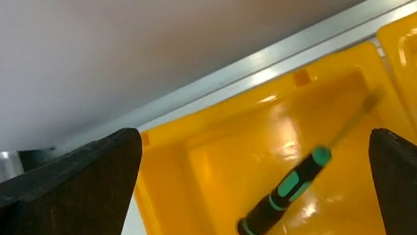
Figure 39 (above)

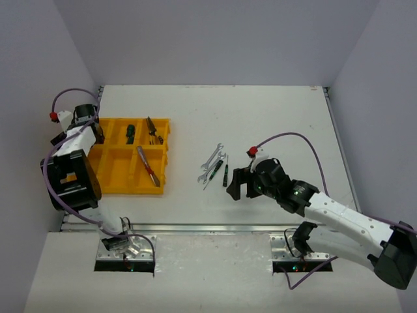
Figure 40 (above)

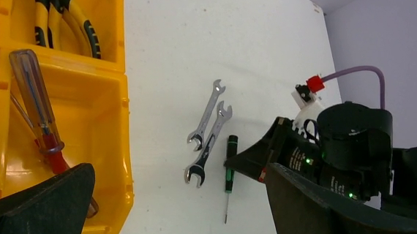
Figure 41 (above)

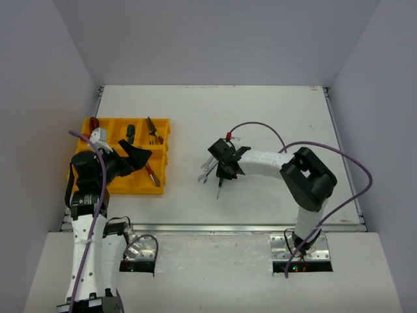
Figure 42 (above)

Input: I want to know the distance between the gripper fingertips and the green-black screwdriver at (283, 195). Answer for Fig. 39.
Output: Roughly 98 mm
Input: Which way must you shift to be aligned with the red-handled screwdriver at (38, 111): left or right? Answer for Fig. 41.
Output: Left
